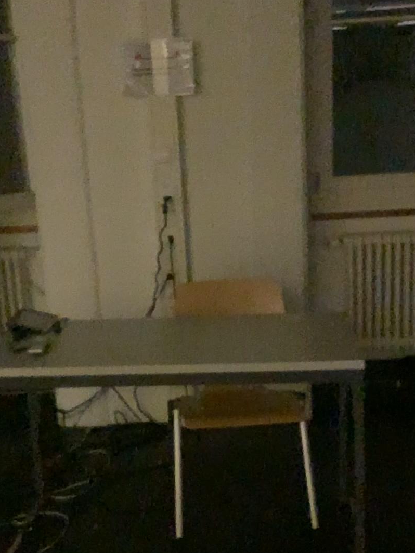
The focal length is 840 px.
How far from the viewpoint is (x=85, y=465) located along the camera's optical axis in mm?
3528

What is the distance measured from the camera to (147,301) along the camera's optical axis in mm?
3788

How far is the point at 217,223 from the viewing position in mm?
3781

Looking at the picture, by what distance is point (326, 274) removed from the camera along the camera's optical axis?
430 cm

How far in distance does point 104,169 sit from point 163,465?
1.33m

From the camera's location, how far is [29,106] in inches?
145

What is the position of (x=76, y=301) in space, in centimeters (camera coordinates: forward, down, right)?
(382, 11, -60)

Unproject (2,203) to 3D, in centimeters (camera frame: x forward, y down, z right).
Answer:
(427, -37, -104)

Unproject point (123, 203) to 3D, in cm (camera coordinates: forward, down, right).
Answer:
(378, -33, -38)

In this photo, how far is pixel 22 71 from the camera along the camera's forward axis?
12.1 ft

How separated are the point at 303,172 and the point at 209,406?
4.24 feet

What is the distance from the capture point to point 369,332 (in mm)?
4260

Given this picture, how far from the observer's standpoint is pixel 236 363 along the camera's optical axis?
250 centimetres

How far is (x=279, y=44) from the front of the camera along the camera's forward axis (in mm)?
3596
